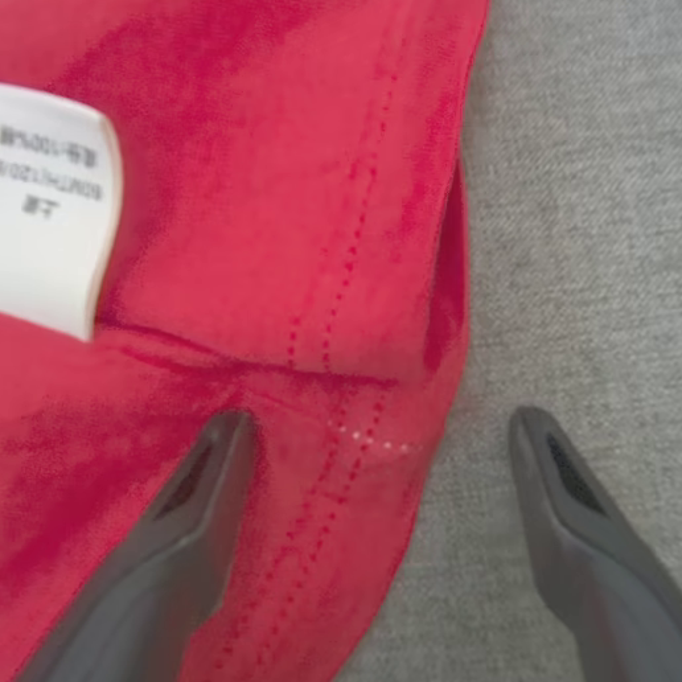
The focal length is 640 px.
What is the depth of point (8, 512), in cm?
9.5
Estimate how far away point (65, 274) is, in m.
0.091
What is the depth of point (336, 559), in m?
0.102
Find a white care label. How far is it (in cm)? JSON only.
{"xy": [23, 251], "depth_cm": 9.2}
